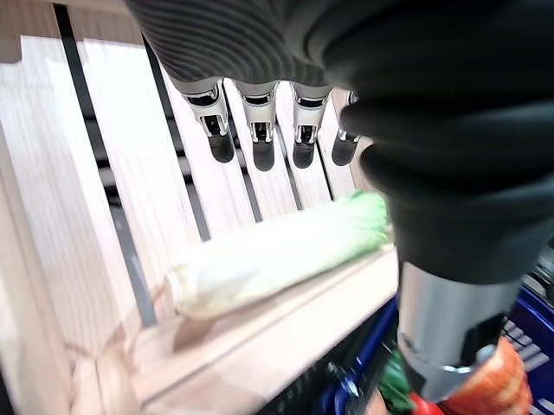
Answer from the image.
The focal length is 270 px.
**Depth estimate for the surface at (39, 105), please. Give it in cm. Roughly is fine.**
24 centimeters.

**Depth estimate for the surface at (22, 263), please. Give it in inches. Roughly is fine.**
8 inches.

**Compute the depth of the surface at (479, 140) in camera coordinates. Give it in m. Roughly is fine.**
0.05 meters.

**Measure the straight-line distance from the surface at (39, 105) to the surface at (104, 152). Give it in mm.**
61 millimeters.

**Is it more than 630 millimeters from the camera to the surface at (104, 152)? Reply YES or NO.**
NO.

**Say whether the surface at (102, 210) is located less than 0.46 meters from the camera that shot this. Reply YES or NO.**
YES.

